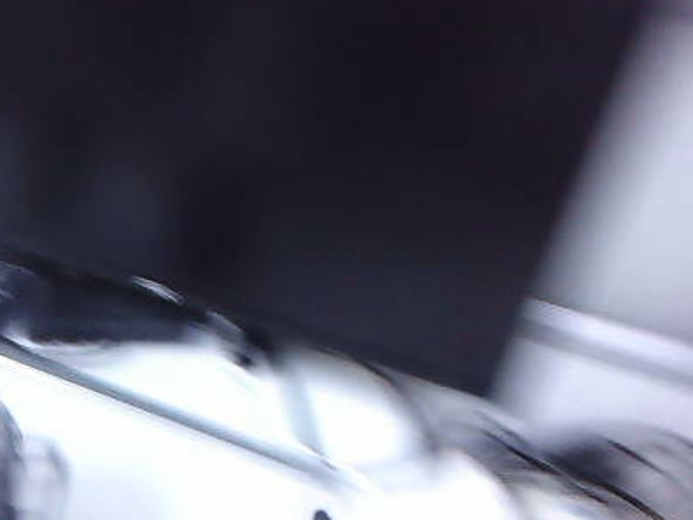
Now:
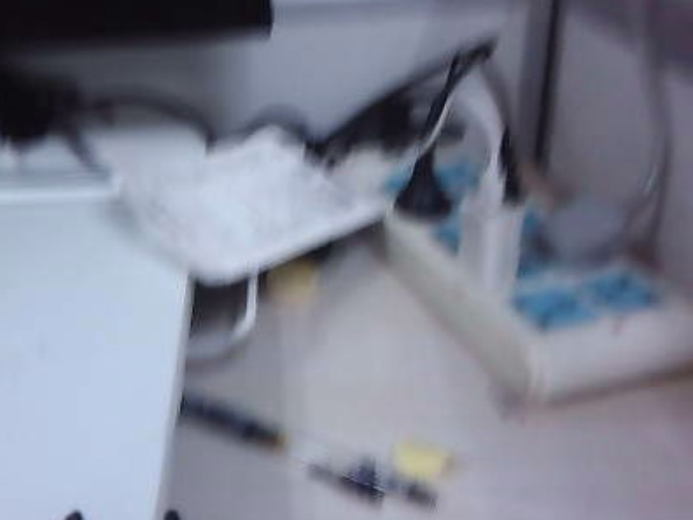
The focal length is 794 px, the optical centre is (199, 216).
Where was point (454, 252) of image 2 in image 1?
out of view
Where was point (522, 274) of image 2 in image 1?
out of view
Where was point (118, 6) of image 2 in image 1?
[384, 341]
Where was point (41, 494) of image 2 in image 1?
out of view
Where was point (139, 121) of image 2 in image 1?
[363, 371]
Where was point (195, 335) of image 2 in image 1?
out of view
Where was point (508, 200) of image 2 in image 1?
out of view
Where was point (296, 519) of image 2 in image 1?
out of view
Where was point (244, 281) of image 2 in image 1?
out of view
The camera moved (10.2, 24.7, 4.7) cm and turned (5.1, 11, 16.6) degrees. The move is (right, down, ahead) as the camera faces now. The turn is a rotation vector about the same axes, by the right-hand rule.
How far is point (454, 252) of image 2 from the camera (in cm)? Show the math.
In image 1: out of view, so can't triangulate
Estimated depth: about 47.3 cm
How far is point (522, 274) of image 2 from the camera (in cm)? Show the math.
In image 1: out of view, so can't triangulate
Estimated depth: about 44.5 cm
